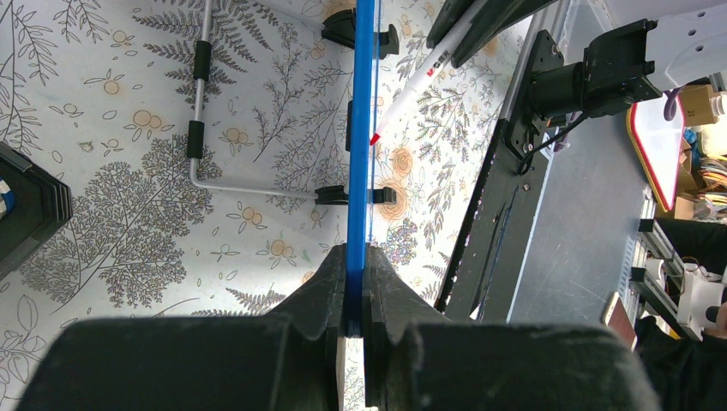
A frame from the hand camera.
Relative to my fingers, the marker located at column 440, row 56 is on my right.
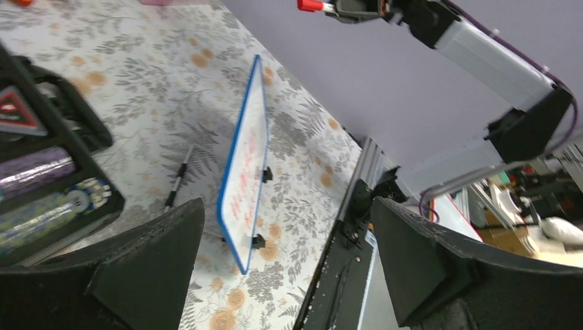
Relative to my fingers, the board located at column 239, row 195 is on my left.
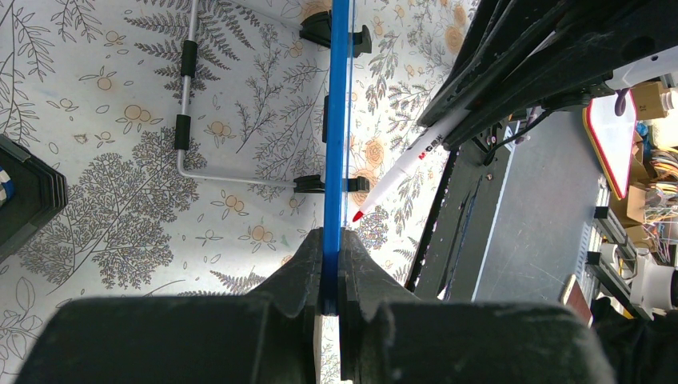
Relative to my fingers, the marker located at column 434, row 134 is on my right.
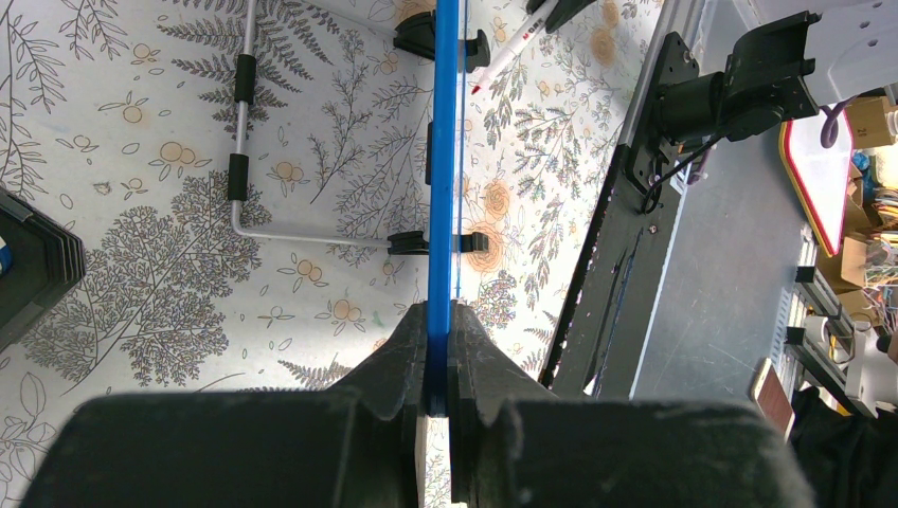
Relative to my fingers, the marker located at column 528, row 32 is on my right.
